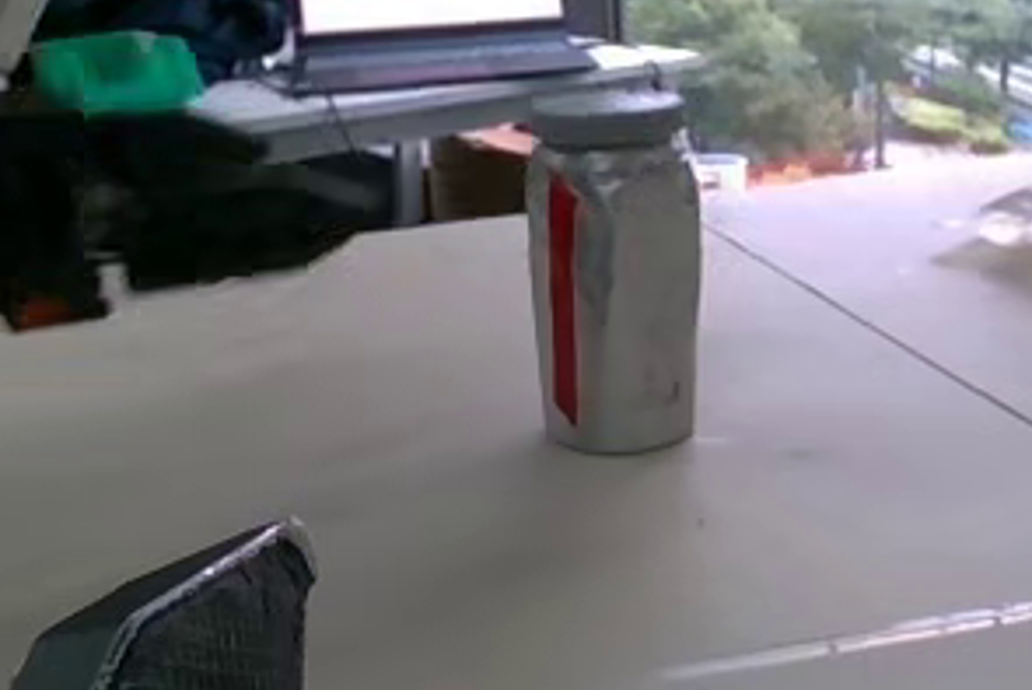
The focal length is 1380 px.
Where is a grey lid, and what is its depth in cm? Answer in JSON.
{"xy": [624, 113], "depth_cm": 44.1}
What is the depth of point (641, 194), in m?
0.441
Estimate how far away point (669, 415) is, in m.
0.454
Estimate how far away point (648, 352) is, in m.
0.448
